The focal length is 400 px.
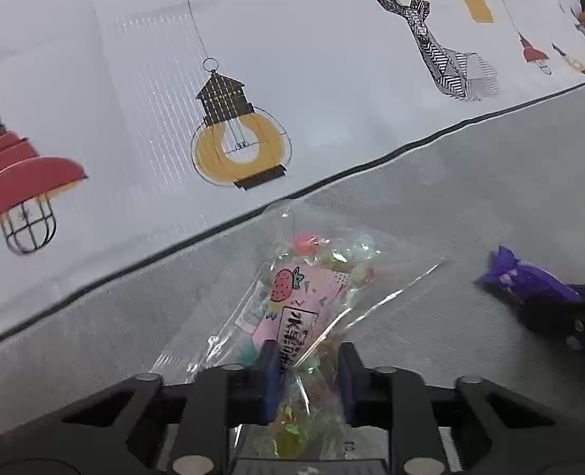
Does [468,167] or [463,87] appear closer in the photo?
[468,167]

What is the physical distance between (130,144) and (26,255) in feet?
0.282

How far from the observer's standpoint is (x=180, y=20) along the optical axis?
0.225 metres

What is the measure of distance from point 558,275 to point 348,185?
15.6 cm

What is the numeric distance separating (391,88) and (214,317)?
238 millimetres

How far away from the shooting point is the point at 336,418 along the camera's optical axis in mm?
135

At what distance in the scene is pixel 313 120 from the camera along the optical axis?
0.268m

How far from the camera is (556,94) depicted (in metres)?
0.417

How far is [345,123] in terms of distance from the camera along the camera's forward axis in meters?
0.279

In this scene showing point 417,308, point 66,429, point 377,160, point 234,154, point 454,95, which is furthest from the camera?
point 454,95

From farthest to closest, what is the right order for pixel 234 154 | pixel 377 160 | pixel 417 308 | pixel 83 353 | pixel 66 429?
pixel 377 160, pixel 234 154, pixel 417 308, pixel 83 353, pixel 66 429

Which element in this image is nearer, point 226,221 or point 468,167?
point 226,221

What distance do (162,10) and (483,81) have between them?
0.330 m

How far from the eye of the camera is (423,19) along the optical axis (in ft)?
1.134

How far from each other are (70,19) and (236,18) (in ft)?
0.375

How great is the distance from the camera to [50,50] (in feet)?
0.612

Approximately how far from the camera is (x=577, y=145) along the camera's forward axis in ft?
1.116

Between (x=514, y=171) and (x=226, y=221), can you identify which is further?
(x=514, y=171)

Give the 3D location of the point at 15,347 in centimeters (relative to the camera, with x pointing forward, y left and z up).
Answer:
(15.7, 14.0, -5.2)

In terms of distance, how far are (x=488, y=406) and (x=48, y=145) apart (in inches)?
9.23

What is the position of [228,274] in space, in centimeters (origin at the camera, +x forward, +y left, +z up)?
(19.6, 3.2, -1.8)

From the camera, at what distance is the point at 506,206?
258mm

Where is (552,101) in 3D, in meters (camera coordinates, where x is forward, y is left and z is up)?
(0.399, -0.324, 0.178)
